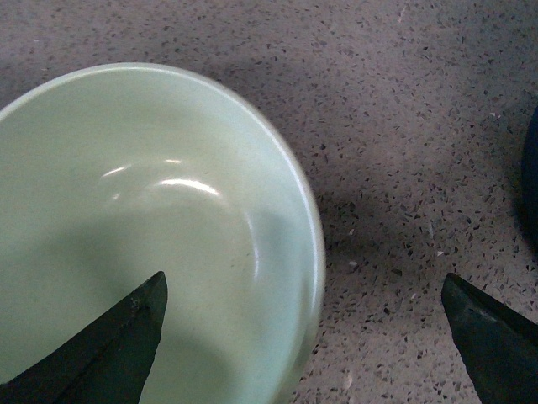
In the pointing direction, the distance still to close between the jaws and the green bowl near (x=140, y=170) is 5 centimetres.
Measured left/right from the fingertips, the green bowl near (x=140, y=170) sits 6 centimetres left.
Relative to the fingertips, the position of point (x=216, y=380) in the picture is lower.
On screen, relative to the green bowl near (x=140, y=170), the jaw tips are lower.
